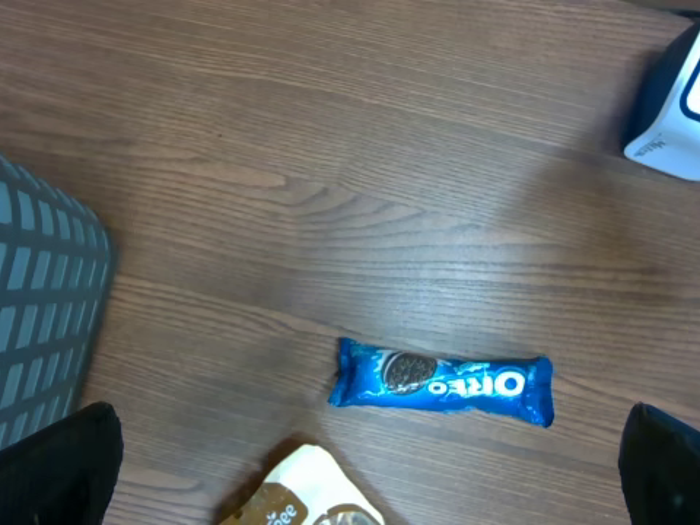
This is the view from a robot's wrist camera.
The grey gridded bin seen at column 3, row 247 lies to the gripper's left.
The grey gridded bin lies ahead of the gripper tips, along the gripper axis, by 14.6 cm.
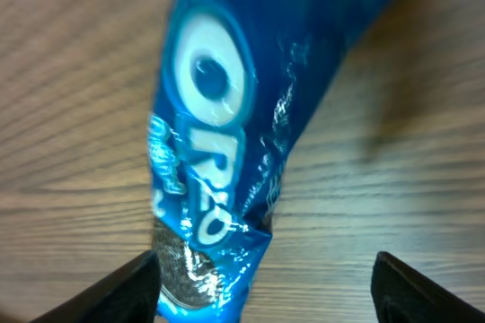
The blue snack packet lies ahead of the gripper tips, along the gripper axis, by 1.3 cm.
